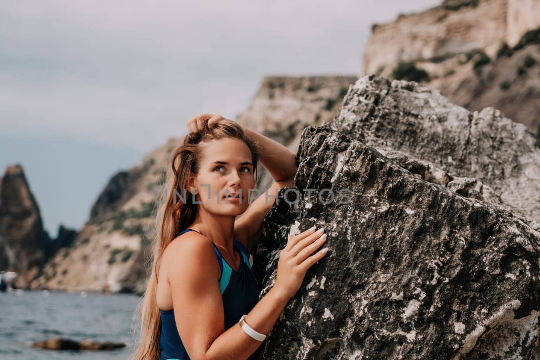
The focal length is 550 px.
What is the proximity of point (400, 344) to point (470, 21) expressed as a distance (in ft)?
195

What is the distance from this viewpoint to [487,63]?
4694 centimetres

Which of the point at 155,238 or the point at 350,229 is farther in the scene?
the point at 155,238

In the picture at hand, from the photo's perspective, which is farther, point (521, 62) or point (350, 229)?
point (521, 62)

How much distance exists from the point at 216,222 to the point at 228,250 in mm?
163

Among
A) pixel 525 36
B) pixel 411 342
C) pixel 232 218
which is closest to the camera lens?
pixel 411 342

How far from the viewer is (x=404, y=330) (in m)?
2.43

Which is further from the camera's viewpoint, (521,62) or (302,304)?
(521,62)

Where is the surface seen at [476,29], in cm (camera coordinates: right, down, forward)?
(2047, -1490, 5560)

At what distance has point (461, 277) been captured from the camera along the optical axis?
2.43 meters

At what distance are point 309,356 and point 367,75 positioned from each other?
2.26m

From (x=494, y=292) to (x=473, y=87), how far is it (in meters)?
44.2

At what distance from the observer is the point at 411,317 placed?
2.42 metres

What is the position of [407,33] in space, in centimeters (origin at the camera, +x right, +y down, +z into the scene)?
(1472, -1567, 5973)

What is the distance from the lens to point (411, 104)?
153 inches

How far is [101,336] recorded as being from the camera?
74.5 feet

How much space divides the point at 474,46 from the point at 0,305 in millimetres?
51837

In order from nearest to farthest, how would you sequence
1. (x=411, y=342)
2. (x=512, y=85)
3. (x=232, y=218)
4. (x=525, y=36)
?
(x=411, y=342)
(x=232, y=218)
(x=512, y=85)
(x=525, y=36)

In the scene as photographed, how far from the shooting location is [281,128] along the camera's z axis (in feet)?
245

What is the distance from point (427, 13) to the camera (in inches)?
2358

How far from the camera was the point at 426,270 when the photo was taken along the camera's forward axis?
2.43 m

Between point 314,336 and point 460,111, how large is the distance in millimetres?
2219

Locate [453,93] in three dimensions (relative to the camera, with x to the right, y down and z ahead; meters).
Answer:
(14.53, -6.86, 44.23)
